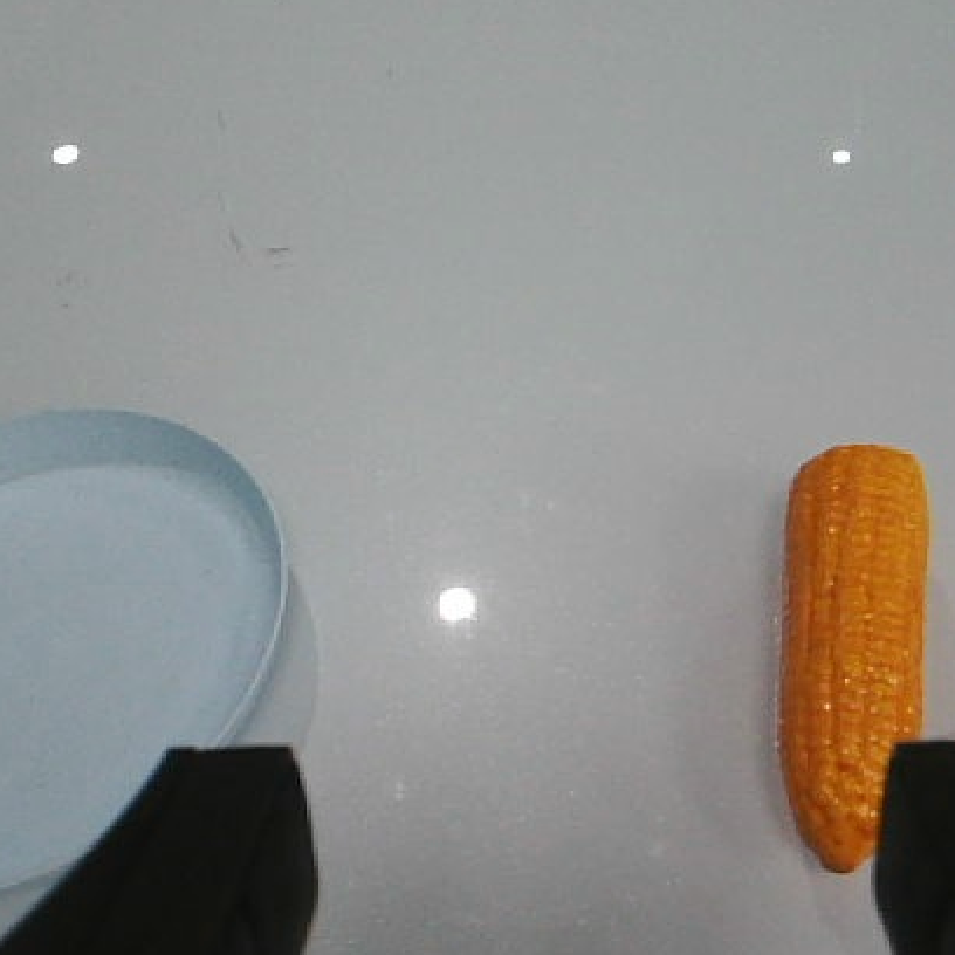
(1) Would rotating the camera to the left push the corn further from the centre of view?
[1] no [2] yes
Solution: 2
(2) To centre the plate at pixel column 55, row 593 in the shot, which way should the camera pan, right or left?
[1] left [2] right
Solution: 1
